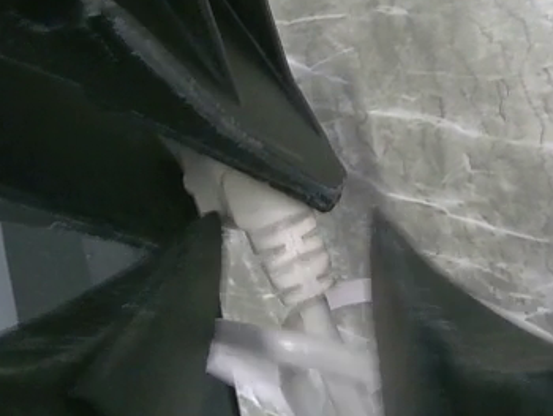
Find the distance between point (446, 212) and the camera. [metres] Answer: 0.213 m
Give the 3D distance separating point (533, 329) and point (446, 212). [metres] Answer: 0.047 m
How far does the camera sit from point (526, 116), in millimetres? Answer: 195 mm
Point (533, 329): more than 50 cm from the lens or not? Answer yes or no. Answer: no
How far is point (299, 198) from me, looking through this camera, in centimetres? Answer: 13.4 cm
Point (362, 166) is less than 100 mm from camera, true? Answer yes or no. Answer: no
